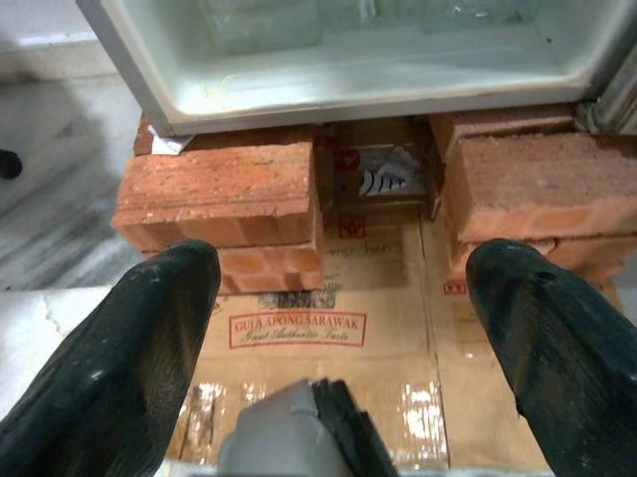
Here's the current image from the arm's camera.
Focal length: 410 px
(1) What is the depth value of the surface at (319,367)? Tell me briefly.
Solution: 0.490m from the camera.
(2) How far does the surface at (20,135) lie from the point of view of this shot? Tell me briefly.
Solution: Looks like 0.778m.
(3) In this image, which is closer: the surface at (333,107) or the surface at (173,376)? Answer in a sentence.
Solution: That would be the surface at (173,376).
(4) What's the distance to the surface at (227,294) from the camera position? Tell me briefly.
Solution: Somewhere near 0.545m.
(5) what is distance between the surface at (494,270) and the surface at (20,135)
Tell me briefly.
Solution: Roughly 0.946m in a straight line.
